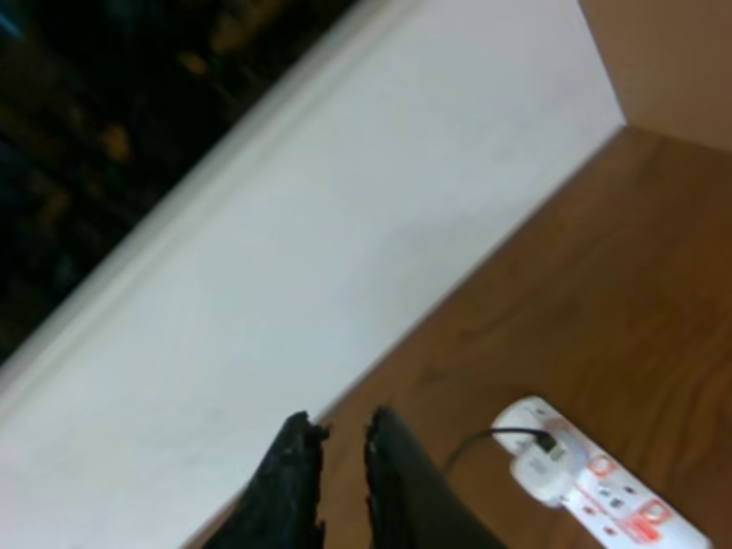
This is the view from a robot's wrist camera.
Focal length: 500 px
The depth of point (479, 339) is 67.6 cm.
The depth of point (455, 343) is 69.2 cm.
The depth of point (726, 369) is 50.6 cm.
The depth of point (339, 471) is 67.3 cm.
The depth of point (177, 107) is 158.9 cm.
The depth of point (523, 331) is 64.7 cm.
